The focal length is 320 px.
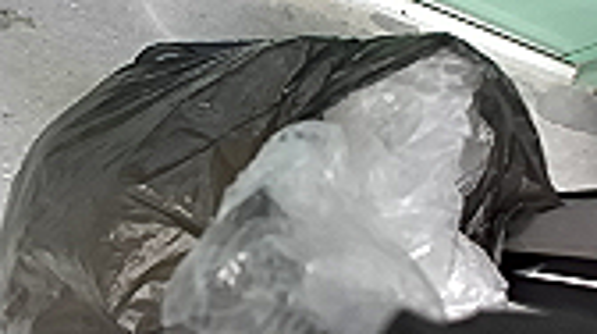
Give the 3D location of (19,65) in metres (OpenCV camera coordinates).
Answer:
(-0.545, -0.198, 0.629)

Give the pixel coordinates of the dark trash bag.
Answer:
(200, 94)

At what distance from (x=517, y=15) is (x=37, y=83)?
116.5 centimetres

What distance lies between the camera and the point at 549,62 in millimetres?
951

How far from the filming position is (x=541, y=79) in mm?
951

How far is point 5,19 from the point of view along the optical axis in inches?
24.94

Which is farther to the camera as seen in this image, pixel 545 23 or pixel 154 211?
pixel 545 23

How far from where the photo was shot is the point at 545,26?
890 millimetres

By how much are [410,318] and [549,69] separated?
1.190m

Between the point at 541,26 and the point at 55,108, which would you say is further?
the point at 541,26

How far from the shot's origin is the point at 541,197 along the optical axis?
186 millimetres

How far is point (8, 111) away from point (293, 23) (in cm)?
64.6

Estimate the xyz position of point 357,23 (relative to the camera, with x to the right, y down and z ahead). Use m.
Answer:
(0.168, -0.412, 0.921)

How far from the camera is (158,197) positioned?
0.432 feet

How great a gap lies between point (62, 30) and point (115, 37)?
0.098 m

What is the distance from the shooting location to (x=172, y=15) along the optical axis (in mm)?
740

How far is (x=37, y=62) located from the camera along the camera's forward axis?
2.098 ft
